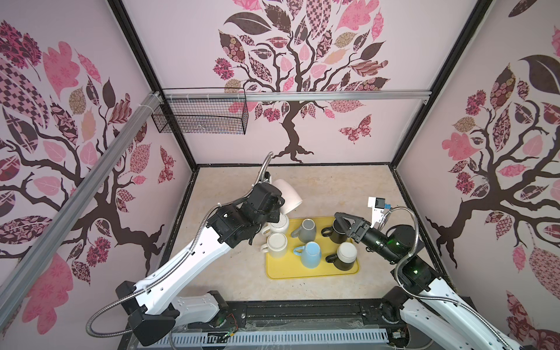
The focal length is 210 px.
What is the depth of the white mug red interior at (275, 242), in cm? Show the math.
Endpoints: (262, 244), (288, 241)
True span ≈ 10.3 cm
Apparent span = √((288 − 262)² + (244 − 241)²) = 26 px
Distance from the camera = focal length × true span ÷ apparent span = 210 × 10.3 ÷ 26 = 83.2 cm
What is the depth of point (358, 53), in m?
0.836
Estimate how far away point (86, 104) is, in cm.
60.0
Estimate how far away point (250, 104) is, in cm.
99.5
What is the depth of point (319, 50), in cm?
82.6
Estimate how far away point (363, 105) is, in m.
1.024
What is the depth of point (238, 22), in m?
0.748
